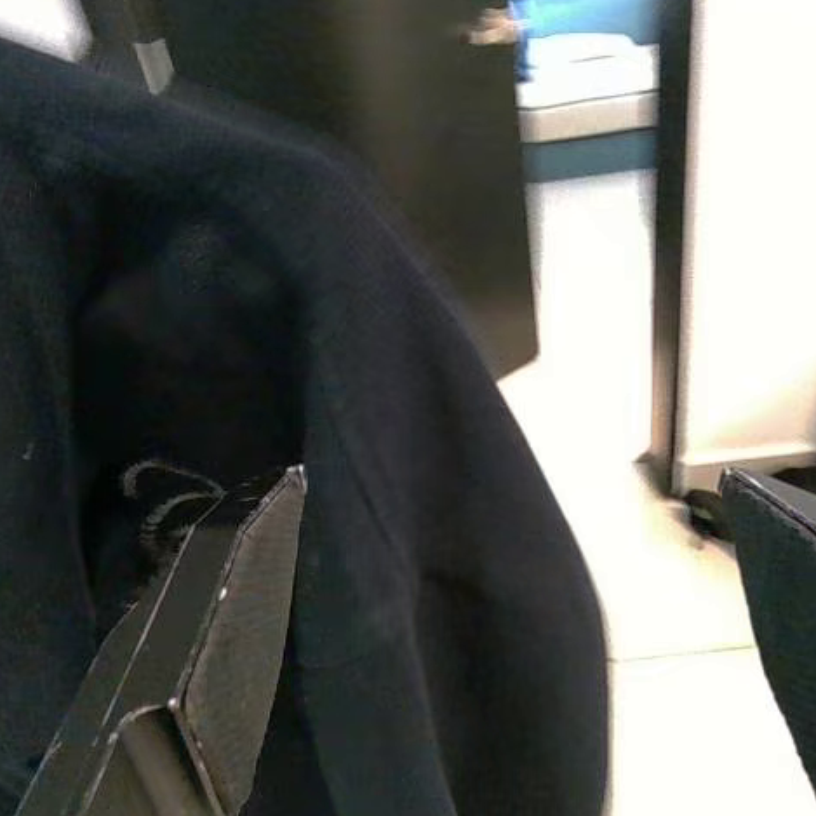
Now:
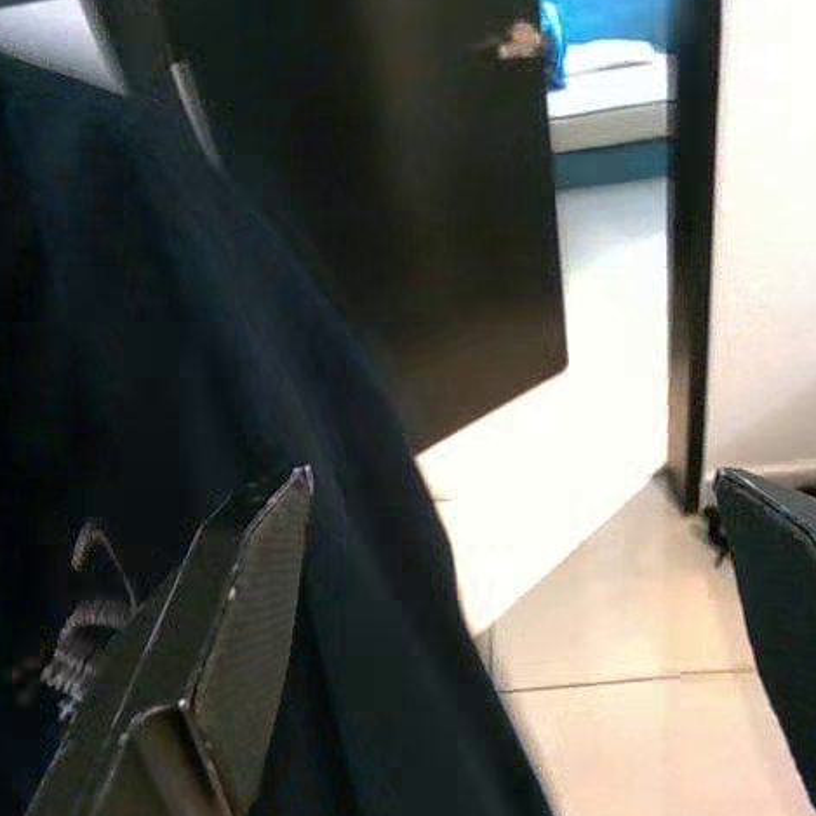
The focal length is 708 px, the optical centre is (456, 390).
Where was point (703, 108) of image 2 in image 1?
[684, 95]
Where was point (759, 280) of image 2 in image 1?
[738, 267]
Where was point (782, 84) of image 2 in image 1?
[761, 72]
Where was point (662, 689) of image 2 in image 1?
[645, 673]
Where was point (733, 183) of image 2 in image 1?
[713, 170]
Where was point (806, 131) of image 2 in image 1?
[784, 119]
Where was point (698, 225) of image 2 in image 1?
[679, 212]
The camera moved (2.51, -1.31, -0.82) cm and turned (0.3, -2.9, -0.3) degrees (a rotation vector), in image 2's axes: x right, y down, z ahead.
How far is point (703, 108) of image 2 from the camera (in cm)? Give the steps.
Same point in image 1: (684, 95)
Lens distortion: small
Without the rotation = (684, 95) rotated by (-0.3, 2.9, 0.3) degrees = (725, 95)
Disparity in x = 725 - 703 = 22 px
Pixels from centre = 725 - 456 = 269 px
Depth = (focal length * move right - pixels from centre * move ahead) / disparity = (708 * 2.51 - 269 * (-0.82)) / 22 = (1777.08 - (-220.58)) / 22 = 1997.66 / 22 = 90.8 cm
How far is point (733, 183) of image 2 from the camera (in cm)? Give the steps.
Same point in image 1: (713, 170)
Lens distortion: small
Without the rotation = (713, 170) rotated by (-0.3, 2.9, 0.3) degrees = (755, 171)
Disparity in x = 755 - 733 = 22 px
Pixels from centre = 755 - 456 = 299 px
Depth = (focal length * move right - pixels from centre * move ahead) / disparity = (708 * 2.51 - 299 * (-0.82)) / 22 = (1777.08 - (-245.18)) / 22 = 2022.26 / 22 = 91.9 cm
